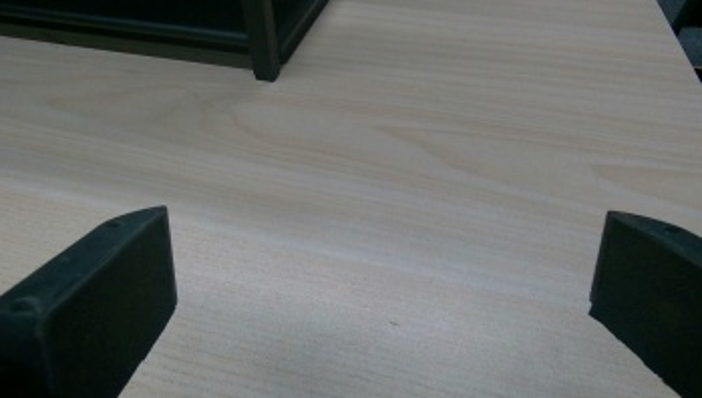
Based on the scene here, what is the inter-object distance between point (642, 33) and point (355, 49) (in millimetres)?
161

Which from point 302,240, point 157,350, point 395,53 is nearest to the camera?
point 157,350

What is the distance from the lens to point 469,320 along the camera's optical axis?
123 millimetres

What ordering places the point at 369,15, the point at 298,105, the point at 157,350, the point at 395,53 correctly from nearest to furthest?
the point at 157,350, the point at 298,105, the point at 395,53, the point at 369,15

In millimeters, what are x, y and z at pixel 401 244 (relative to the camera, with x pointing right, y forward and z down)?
(16, 141, 14)

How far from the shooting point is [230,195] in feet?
0.51

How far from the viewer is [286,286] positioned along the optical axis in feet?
0.42

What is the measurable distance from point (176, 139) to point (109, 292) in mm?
125

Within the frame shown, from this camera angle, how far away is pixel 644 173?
164mm

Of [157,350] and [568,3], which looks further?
[568,3]

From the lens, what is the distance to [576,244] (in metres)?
0.14

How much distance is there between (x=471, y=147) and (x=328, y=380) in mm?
106

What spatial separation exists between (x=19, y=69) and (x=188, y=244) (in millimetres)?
157

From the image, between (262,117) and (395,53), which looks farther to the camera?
(395,53)

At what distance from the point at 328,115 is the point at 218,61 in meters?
0.07

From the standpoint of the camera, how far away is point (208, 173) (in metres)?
0.16

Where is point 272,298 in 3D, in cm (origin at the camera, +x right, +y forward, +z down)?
(-2.3, 12.7, 2.9)

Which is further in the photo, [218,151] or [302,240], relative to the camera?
[218,151]

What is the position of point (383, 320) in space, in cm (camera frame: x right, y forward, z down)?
(0.9, 12.3, 3.4)

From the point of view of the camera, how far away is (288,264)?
0.14 metres

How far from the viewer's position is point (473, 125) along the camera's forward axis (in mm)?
183

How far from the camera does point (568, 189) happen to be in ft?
0.52

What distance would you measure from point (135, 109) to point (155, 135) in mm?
23
